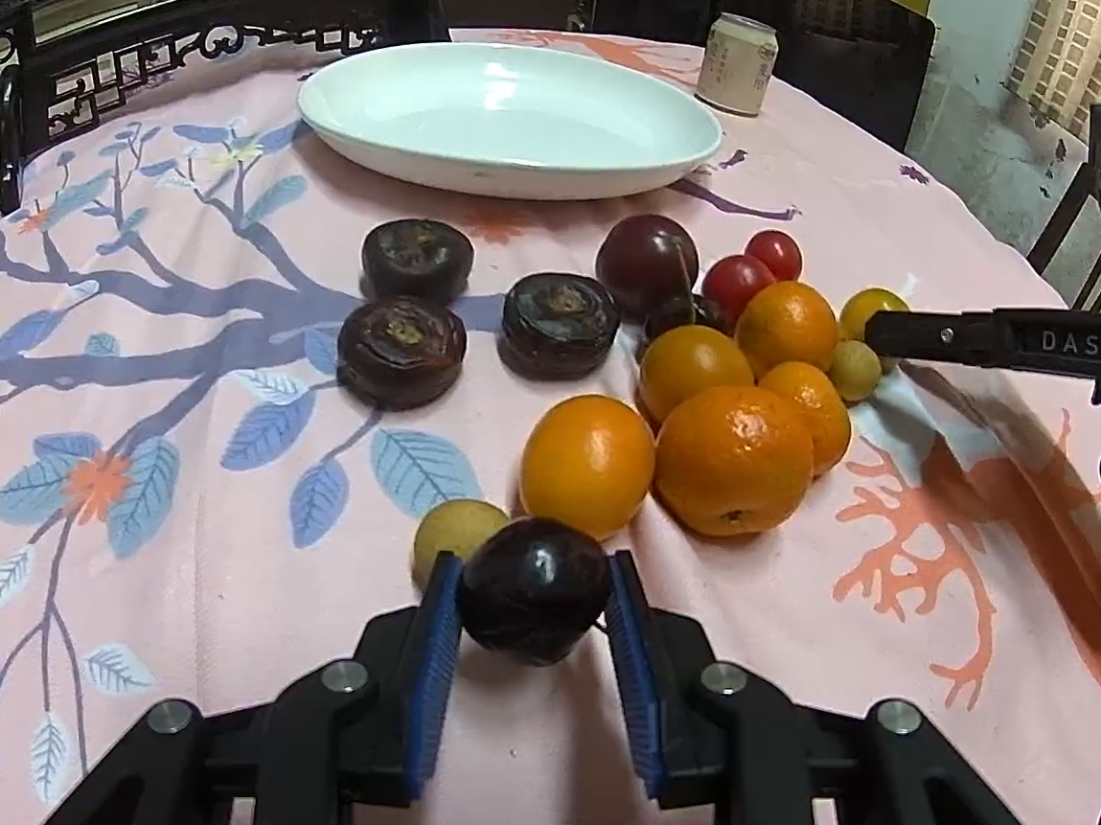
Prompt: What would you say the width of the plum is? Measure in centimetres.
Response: 2.8 cm

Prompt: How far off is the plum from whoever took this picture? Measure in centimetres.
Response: 10.3 cm

